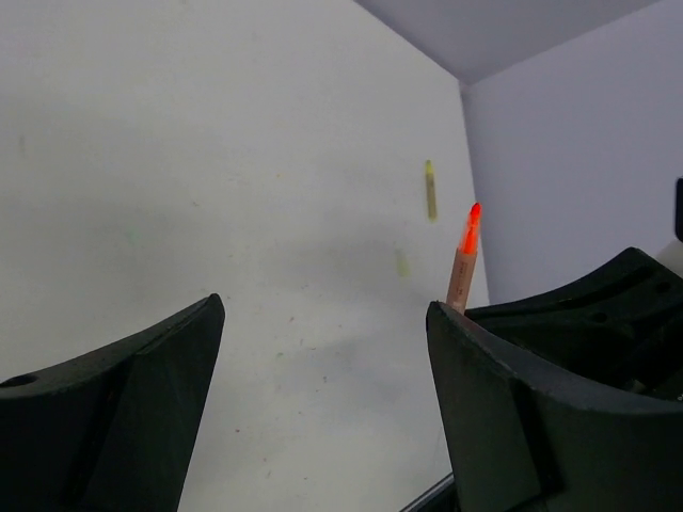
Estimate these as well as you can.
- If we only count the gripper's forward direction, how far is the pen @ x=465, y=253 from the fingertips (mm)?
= 61
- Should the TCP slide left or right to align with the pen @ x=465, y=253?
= right
